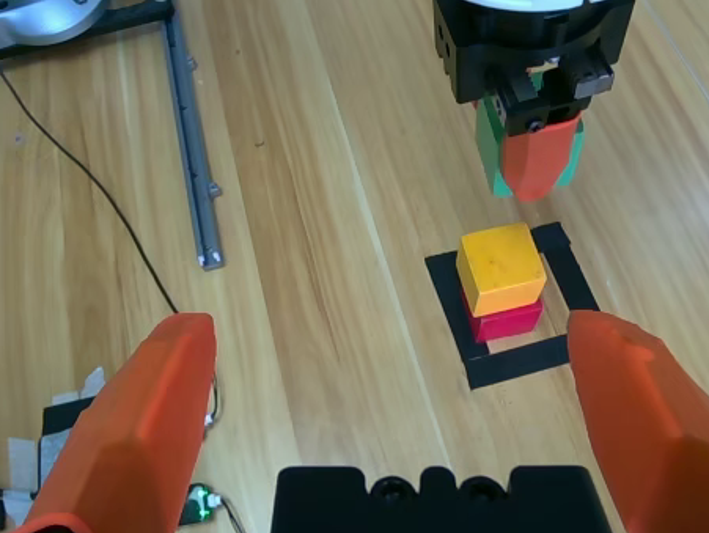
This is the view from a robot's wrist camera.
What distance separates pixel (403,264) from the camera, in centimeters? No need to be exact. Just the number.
44
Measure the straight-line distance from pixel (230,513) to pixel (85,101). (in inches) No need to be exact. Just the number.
15
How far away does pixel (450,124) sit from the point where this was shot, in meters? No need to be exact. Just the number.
0.50
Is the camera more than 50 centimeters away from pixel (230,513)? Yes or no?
No.
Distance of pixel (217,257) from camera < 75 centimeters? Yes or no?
Yes.
